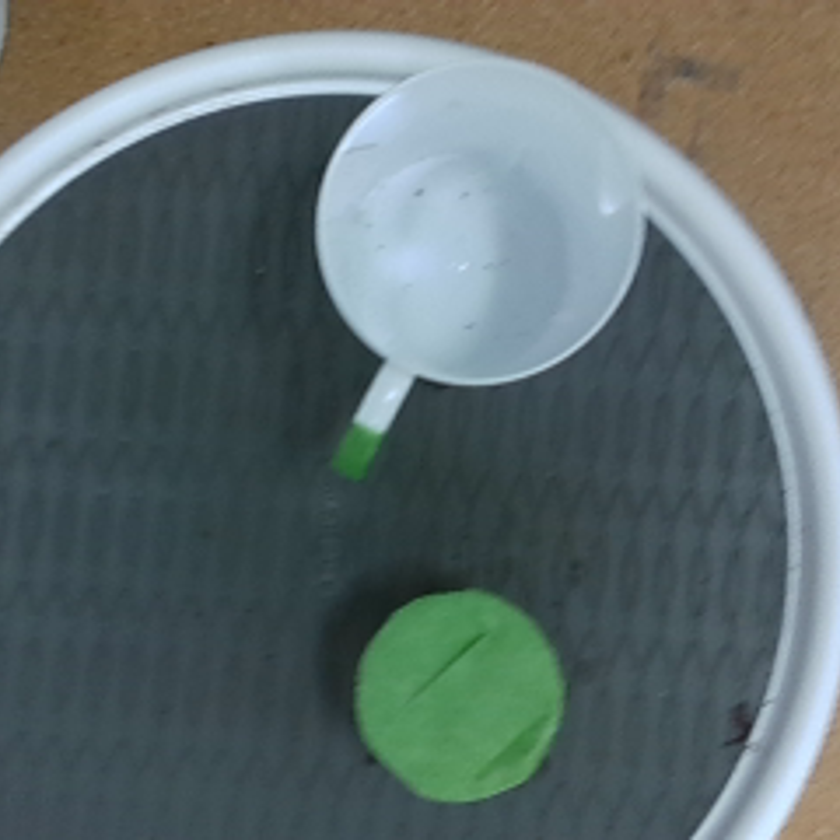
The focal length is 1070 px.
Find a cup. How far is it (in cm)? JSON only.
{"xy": [484, 218], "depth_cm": 30.8}
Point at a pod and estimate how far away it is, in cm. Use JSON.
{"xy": [460, 687], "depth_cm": 27.6}
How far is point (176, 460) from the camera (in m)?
0.321
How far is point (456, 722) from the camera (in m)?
0.275
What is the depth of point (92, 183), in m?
0.323
